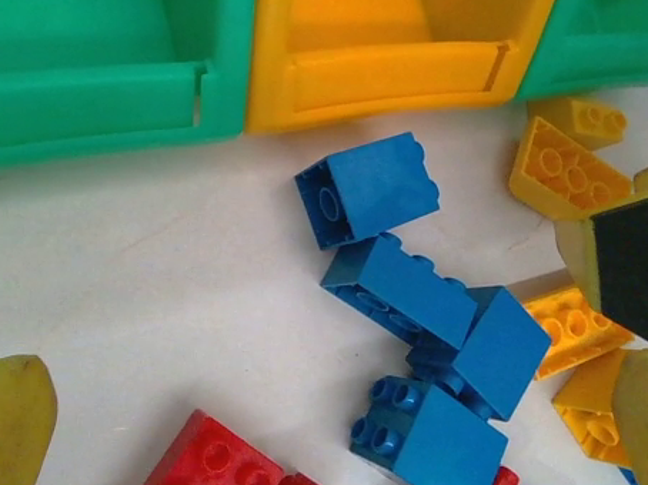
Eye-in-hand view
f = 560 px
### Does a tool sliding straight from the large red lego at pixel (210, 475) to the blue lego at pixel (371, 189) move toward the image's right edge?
yes

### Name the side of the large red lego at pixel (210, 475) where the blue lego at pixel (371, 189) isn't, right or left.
left

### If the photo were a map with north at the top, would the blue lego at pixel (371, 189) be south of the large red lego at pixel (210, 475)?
no

